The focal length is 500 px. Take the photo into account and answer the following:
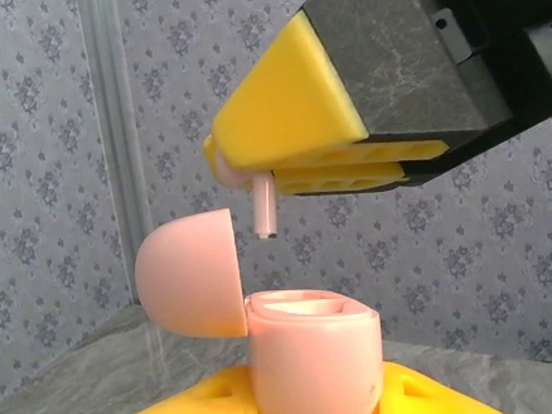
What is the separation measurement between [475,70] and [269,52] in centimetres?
5.0

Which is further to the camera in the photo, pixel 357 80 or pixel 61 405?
pixel 61 405

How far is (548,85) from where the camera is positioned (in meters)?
0.11

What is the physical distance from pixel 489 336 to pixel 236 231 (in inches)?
16.64

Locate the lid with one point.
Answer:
(188, 275)

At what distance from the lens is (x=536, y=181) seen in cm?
62.2

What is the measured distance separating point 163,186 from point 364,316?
805 millimetres

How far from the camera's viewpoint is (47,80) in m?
0.70

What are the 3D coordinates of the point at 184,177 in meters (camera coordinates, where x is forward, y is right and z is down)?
(0.830, -0.151, -0.049)

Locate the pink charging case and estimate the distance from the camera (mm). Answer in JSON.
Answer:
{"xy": [319, 379], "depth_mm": 72}

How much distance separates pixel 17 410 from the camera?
1.991ft

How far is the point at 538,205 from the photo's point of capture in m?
0.63

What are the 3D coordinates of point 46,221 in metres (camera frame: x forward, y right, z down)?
(0.716, -0.327, 0.021)

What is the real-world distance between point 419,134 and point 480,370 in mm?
586

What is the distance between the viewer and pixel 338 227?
2.462ft

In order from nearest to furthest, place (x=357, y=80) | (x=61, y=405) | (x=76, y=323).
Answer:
1. (x=357, y=80)
2. (x=61, y=405)
3. (x=76, y=323)

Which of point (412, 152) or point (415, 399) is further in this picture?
point (412, 152)

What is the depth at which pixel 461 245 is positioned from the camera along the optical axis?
0.68 metres

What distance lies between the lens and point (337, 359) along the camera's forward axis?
7.2cm
